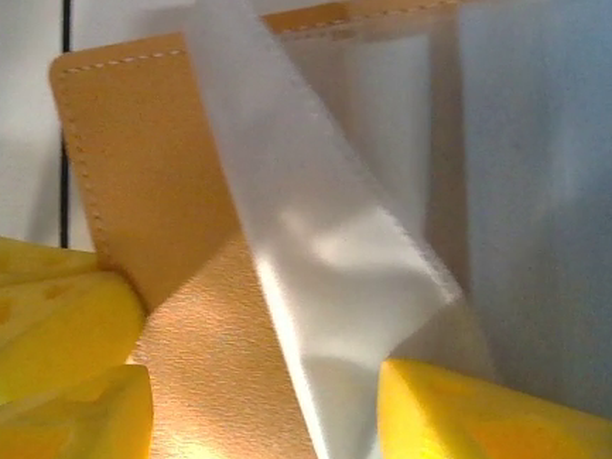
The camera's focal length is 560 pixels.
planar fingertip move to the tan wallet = 1 cm to the left, 3 cm down
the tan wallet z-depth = 12 cm
